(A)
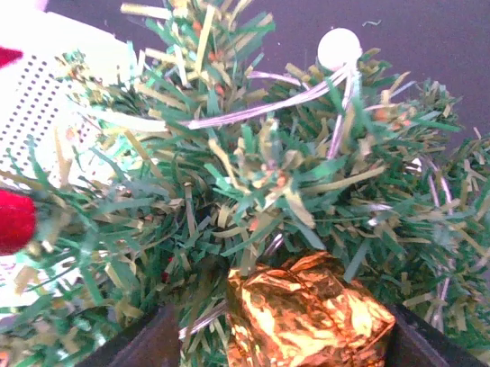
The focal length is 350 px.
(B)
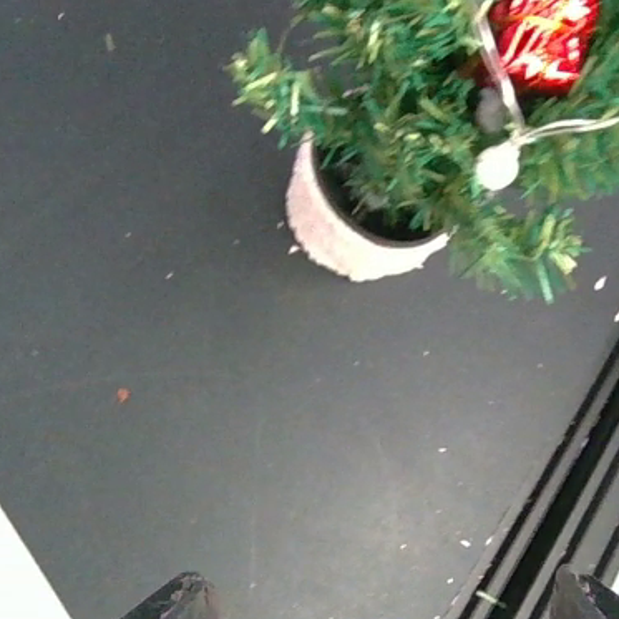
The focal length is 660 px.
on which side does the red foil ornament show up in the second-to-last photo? left
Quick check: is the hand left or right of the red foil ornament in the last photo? left
